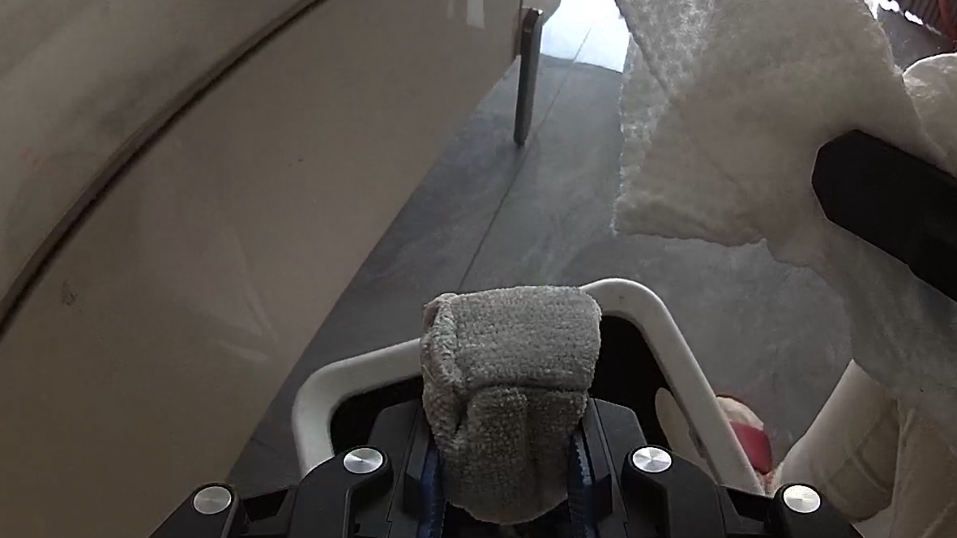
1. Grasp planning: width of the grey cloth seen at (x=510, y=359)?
1.2 inches.
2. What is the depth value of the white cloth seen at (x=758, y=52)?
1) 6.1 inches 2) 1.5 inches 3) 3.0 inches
3
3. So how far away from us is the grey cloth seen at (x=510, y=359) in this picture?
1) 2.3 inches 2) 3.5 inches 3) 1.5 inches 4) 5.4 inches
2
